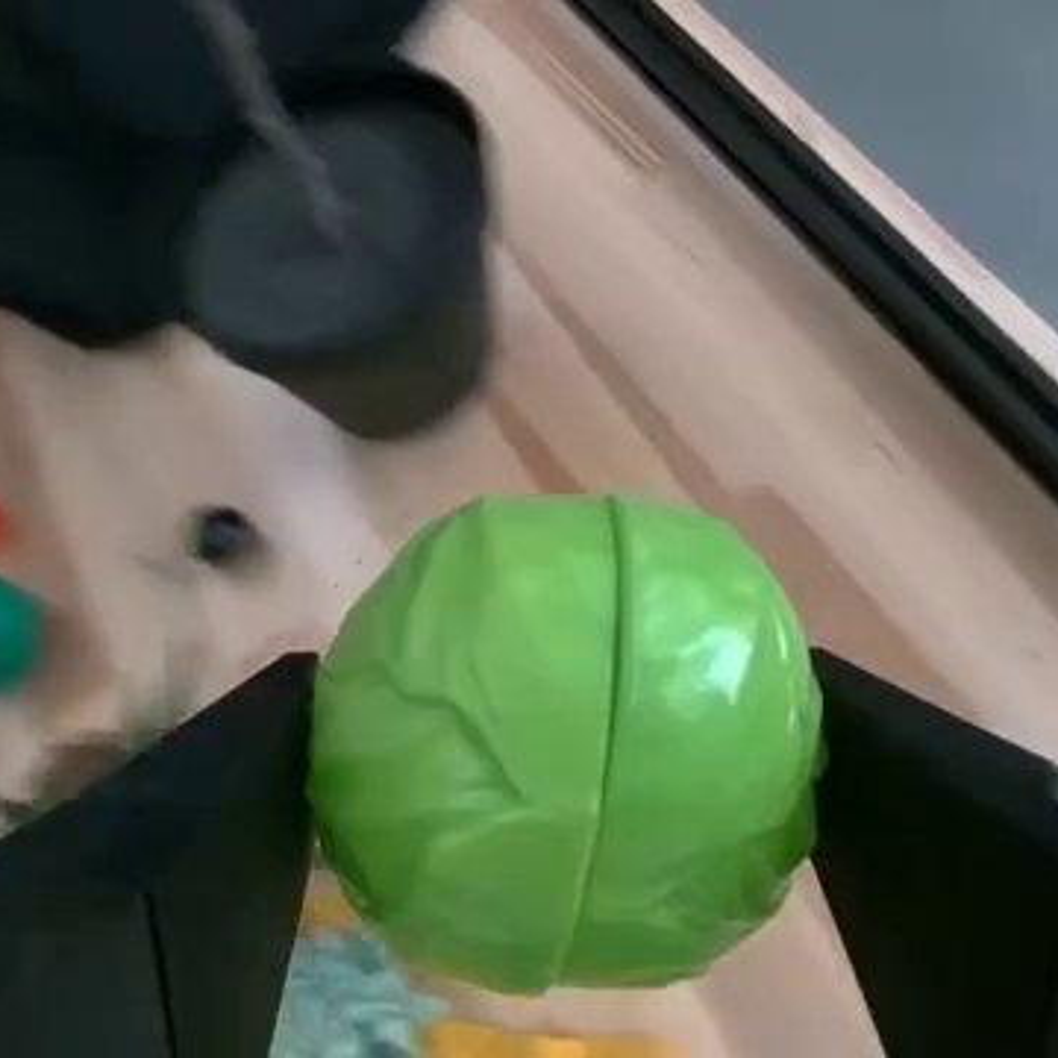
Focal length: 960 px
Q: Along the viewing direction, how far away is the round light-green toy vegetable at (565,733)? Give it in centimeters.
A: Estimated at 8.3 centimeters.
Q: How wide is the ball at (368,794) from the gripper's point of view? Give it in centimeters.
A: About 5.0 centimeters, judging by the image.
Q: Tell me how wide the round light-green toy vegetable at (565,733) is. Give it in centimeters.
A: I'd estimate 5.0 centimeters.
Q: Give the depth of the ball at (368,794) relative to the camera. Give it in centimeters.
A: The ball at (368,794) sits about 8.9 centimeters away.
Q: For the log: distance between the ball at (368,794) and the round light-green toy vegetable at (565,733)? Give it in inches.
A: My estimate is 0.8 inches.
